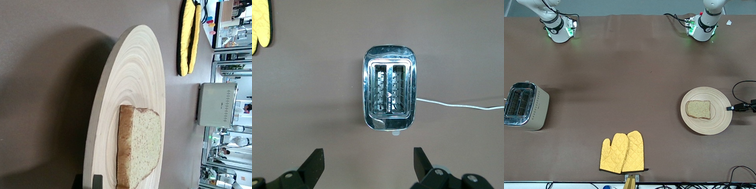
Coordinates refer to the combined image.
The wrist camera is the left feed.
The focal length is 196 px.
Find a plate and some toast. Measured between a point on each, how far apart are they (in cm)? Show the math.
Plate: pixel (134, 72), depth ≈ 25.6 cm
Toast: pixel (142, 147), depth ≈ 27.7 cm
Gap in the image plane ≈ 10.2 cm
Depth gap = 27.7 − 25.6 = 2.1 cm
Straight-line distance = √(gap in the image plane² + depth gap²) = √(10.2² + 2.1²) = 10.4 cm
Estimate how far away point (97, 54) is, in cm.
24.3
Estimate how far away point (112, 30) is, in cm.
26.6
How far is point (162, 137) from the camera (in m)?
0.38
